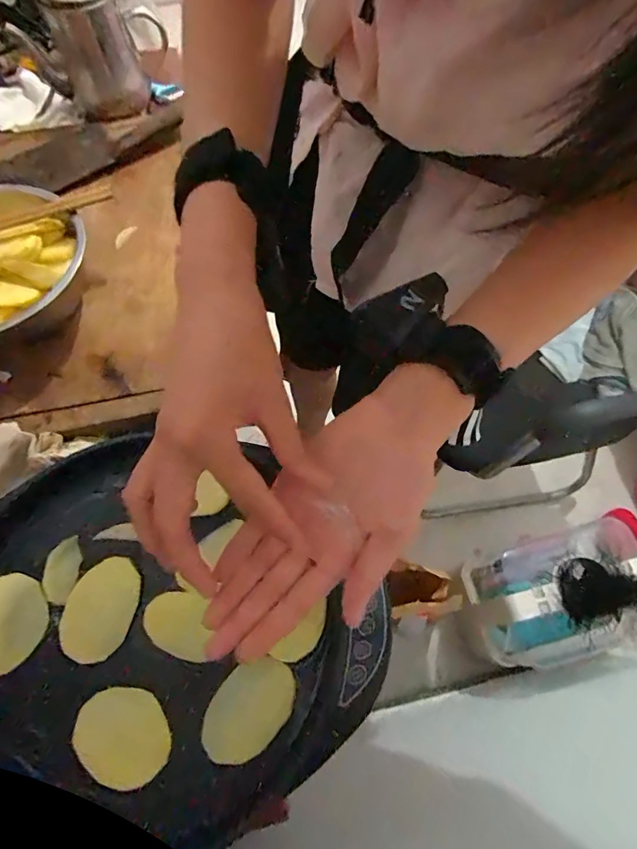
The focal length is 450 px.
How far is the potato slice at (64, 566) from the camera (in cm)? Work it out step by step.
Edges: (73, 536), (55, 606)
Physical size ≈ 6.4 cm
Apparent size = √((73 − 55)² + (606 − 536)²) = 72 px
Distance from the camera = focal length × physical size ÷ apparent size = 450 × 6.4 ÷ 72 = 40.0 cm
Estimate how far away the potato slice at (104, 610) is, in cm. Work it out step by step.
Edges: (120, 556), (81, 664)
Physical size ≈ 9.7 cm
Apparent size = √((120 − 81)² + (664 − 556)²) = 115 px
Distance from the camera = focal length × physical size ÷ apparent size = 450 × 9.7 ÷ 115 = 38.0 cm
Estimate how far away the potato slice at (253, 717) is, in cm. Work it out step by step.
Edges: (284, 664), (211, 760)
Physical size ≈ 9.7 cm
Apparent size = √((284 − 211)² + (760 − 664)²) = 121 px
Distance from the camera = focal length × physical size ÷ apparent size = 450 × 9.7 ÷ 121 = 36.1 cm
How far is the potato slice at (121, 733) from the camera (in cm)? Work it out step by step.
Edges: (121, 687), (121, 792)
Physical size ≈ 8.0 cm
Apparent size = 792 − 687 = 105 px
Distance from the camera = focal length × physical size ÷ apparent size = 450 × 8.0 ÷ 105 = 34.3 cm
